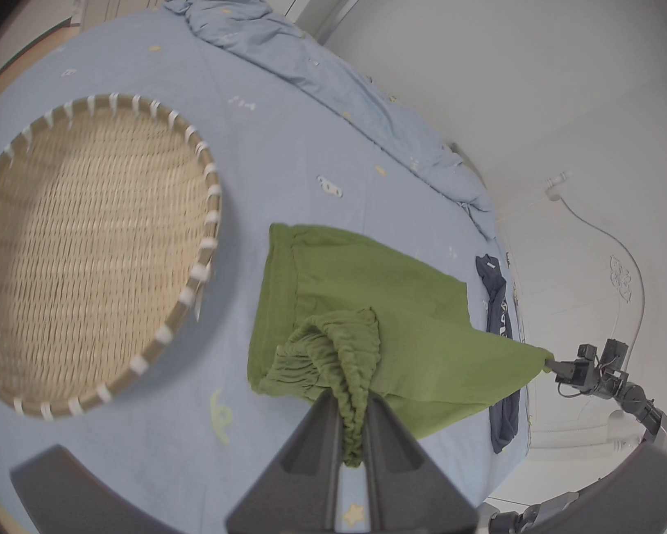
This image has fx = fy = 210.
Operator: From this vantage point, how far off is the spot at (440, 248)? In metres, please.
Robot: 0.508 m
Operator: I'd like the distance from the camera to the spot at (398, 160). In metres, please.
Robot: 0.557 m
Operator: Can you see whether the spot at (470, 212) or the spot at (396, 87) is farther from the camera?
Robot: the spot at (396, 87)
